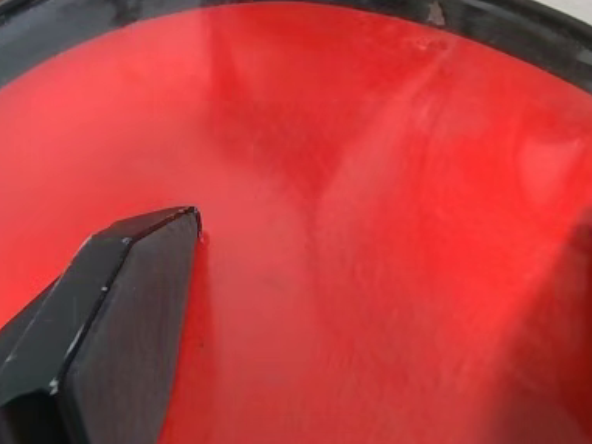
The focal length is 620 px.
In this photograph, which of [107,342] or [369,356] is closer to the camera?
[107,342]

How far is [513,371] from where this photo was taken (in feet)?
0.311

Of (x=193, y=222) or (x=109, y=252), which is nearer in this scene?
(x=109, y=252)

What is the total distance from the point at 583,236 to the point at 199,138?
0.073 meters

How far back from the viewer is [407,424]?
0.302ft

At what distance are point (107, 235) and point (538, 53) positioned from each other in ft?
0.315

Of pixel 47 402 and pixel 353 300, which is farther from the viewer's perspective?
pixel 353 300

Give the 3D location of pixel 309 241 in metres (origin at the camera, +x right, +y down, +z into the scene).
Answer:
(0.003, 0.003, 0.108)

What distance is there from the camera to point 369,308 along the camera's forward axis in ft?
0.331

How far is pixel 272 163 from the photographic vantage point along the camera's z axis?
11.6 cm

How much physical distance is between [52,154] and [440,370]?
0.079 metres

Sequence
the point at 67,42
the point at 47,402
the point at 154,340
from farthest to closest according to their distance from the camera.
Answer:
the point at 67,42 → the point at 154,340 → the point at 47,402

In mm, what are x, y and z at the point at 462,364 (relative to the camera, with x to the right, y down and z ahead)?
(26, 22, 96)

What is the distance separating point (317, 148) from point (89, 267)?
0.054 metres

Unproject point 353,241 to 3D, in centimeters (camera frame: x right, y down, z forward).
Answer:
(1.0, 0.3, 10.7)

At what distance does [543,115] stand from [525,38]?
2.2 centimetres

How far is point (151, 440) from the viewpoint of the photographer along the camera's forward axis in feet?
0.275

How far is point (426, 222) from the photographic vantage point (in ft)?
0.356

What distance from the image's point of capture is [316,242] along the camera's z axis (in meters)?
0.108

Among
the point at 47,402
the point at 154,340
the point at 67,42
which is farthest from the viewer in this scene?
the point at 67,42

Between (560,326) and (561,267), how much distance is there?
11 mm

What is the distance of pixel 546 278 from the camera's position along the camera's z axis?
0.334 ft

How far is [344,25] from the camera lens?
13.3cm
